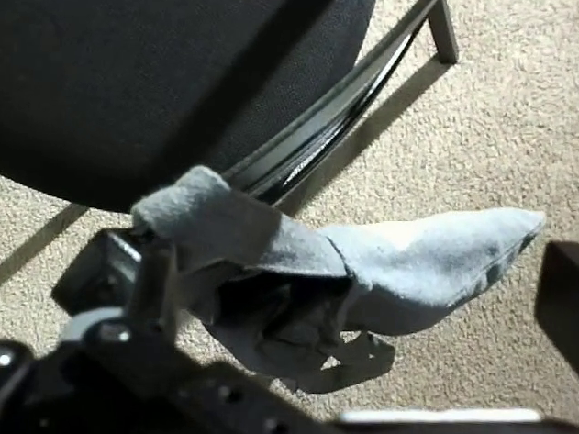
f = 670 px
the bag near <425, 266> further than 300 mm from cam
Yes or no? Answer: Yes
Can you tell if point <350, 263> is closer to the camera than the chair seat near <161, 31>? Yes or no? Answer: Yes
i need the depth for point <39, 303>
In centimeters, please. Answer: 116.2
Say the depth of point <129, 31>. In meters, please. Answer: 0.646
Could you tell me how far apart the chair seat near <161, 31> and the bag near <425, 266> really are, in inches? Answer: 13.1
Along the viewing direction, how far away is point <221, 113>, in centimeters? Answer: 62.9
